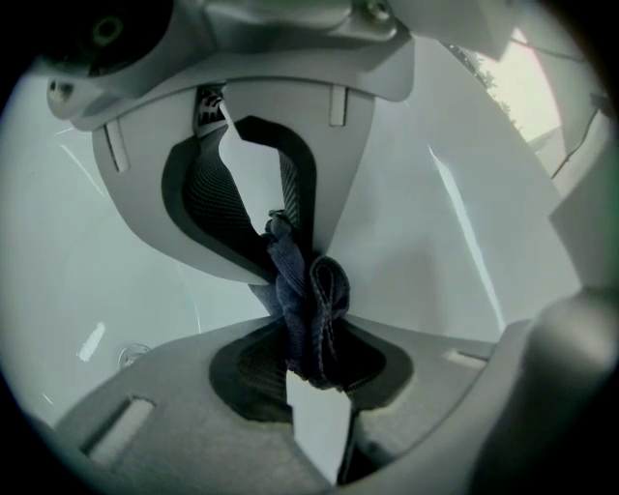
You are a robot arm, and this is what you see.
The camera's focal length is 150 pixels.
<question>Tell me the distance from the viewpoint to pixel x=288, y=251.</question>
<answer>Maybe 85 millimeters.</answer>
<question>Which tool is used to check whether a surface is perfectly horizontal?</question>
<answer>A spirit level</answer>
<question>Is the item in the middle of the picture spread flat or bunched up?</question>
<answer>Bunched up</answer>
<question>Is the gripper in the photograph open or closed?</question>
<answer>The gripper is closed on the item between its jaws.</answer>
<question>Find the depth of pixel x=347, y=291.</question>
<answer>Approximately 91 millimeters.</answer>
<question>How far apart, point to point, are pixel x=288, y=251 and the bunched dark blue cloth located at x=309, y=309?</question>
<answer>35 millimeters</answer>
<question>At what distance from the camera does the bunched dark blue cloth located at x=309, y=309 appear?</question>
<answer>I'd say 78 millimeters.</answer>
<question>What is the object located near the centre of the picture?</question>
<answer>A dark blue cloth</answer>
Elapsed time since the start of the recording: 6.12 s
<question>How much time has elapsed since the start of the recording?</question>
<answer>The elapsed time is 6.12 seconds.</answer>
